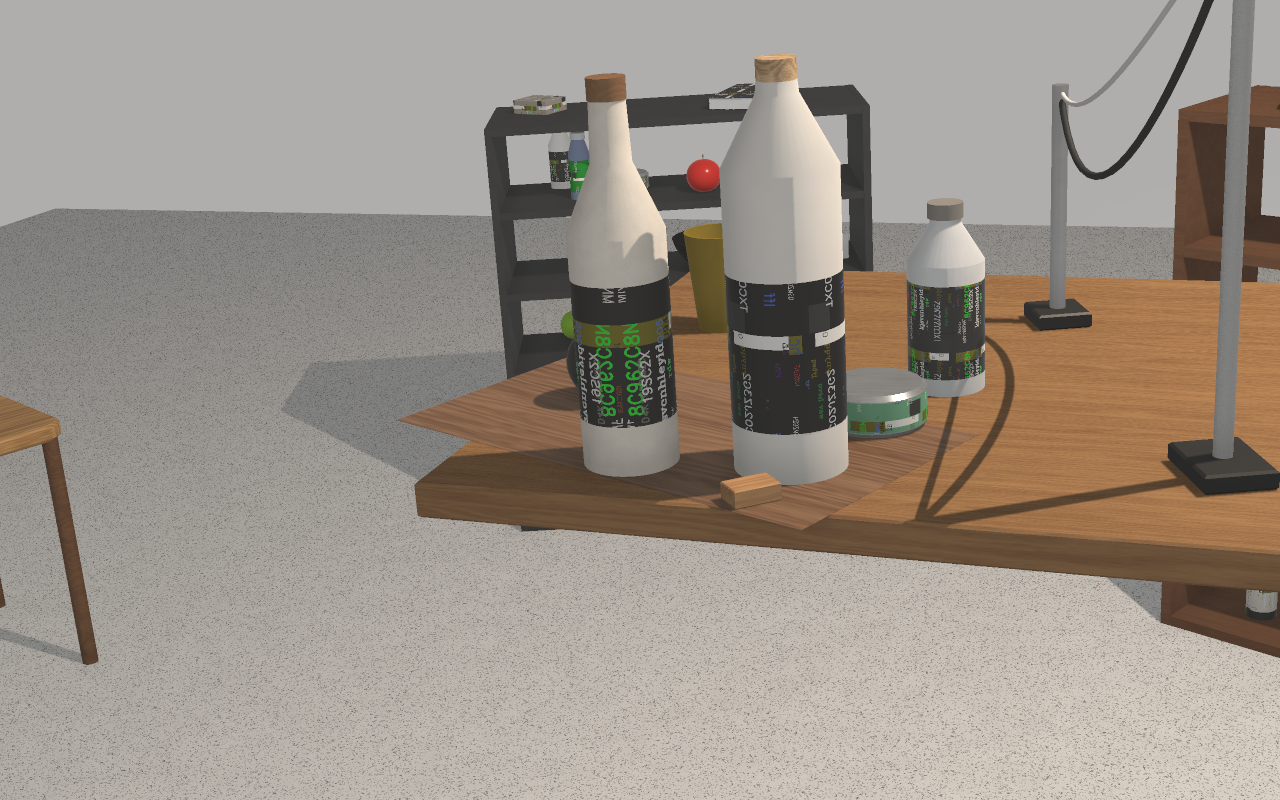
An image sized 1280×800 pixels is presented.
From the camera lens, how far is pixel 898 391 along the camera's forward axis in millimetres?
1349

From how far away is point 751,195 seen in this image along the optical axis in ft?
3.95

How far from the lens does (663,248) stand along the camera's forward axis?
1.27 metres

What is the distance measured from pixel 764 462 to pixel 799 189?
0.21 meters

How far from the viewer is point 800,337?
1232 mm

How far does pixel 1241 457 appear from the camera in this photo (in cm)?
122.2

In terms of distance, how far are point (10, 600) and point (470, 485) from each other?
236.4cm

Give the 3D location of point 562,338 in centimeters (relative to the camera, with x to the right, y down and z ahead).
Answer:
(-16.7, -13.2, 364.5)

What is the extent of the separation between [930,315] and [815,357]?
0.22m

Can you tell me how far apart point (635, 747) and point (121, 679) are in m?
0.97

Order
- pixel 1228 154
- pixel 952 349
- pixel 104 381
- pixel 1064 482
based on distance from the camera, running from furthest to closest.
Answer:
pixel 104 381 > pixel 952 349 > pixel 1064 482 > pixel 1228 154

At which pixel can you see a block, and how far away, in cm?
[751, 490], 122.9 cm

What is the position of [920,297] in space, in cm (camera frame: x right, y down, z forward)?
(23.5, -8.6, 142.0)

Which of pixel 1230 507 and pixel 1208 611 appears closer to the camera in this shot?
pixel 1230 507

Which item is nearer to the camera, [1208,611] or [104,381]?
[1208,611]

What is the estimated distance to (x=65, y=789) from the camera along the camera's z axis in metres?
2.66

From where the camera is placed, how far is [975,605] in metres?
3.07

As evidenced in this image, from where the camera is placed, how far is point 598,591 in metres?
3.23
